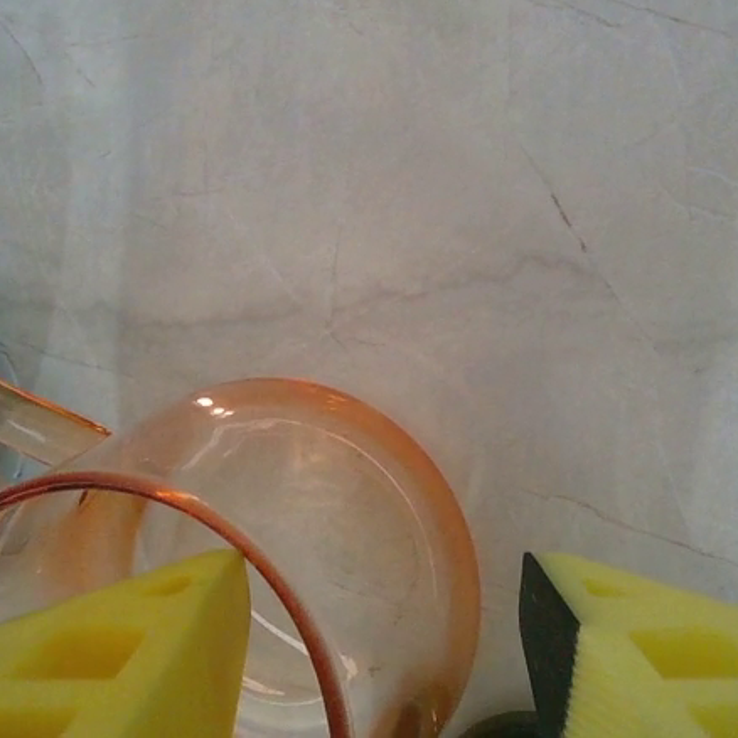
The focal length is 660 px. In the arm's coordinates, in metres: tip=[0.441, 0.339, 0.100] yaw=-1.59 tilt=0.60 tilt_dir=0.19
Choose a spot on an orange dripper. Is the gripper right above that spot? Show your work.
Orange dripper: at (351, 494)
Going straight down, the gripper lands at: (429, 510)
Error right in the image ≈ -0.021 m
Error up in the image ≈ 0.005 m
Image right, in the arm's axes = (cos(yaw), sin(yaw)) = (cos(-1.59), sin(-1.59)) = (-0.019, -1.000)
Image up, in the arm's axes = (-sin(yaw), cos(yaw)) = (1.000, -0.019)
Move = error right × image right + error up × image up = -0.021 × (-0.019, -1.000) + 0.005 × (1.000, -0.019) = (0.005, 0.021) m
New position = tip + move = (0.441, 0.339) + (0.005, 0.021) = (0.446, 0.360) m
Distance to move = √(0.005² + 0.021²) = 0.022 m
Lined up (within 0.02 m)? 0.022 ≥ 0.02, so no
